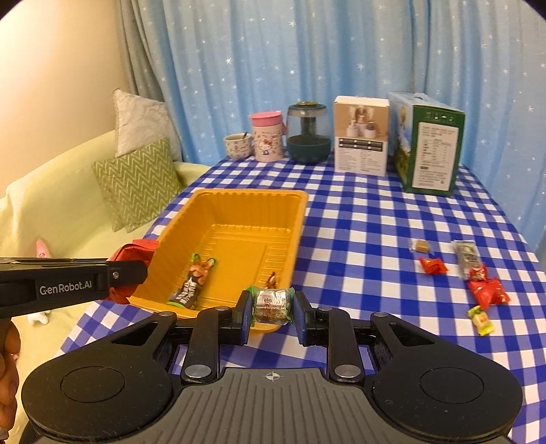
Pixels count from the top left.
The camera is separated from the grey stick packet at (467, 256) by 12.7 in.
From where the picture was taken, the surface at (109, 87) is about 44.6 in away.
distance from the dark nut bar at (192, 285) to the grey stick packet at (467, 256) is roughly 16.8 in
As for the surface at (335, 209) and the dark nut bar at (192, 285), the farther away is the surface at (335, 209).
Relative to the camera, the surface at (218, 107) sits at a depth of 44.1 in.
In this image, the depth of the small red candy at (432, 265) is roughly 12.9 in.
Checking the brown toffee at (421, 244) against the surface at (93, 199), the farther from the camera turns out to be the surface at (93, 199).
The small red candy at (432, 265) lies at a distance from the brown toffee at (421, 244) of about 2.2 in.
